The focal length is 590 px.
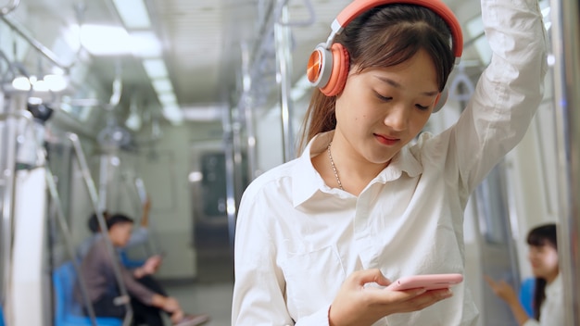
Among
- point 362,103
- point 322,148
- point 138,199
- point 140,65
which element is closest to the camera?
point 362,103

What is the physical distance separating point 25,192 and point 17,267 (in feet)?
1.43

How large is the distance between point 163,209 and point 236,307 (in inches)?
279

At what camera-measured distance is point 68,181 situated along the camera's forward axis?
5527 millimetres

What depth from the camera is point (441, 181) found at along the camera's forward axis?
1.03 meters

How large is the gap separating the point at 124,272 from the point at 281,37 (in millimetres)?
3412

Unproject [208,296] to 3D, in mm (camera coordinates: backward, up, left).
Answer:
(-7277, -1663, 1007)

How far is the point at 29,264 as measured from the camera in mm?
3369

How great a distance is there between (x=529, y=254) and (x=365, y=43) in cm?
217

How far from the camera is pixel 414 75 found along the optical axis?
93cm

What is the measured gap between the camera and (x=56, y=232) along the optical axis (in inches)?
193

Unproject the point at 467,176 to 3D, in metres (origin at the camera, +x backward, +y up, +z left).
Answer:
(-1.05, -0.02, -0.32)

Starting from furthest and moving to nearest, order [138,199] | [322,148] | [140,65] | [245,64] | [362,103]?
1. [138,199]
2. [140,65]
3. [245,64]
4. [322,148]
5. [362,103]

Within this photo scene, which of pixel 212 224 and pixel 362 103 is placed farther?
pixel 212 224

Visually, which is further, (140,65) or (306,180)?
(140,65)

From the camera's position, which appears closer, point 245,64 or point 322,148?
point 322,148

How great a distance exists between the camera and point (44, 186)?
350 cm

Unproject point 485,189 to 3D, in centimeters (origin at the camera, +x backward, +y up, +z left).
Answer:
(-326, -15, -109)

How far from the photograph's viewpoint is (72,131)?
6.18 metres

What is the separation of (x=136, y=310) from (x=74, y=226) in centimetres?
132

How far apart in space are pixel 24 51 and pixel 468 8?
3466 mm

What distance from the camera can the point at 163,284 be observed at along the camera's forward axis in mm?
8031

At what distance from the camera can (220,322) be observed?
591cm
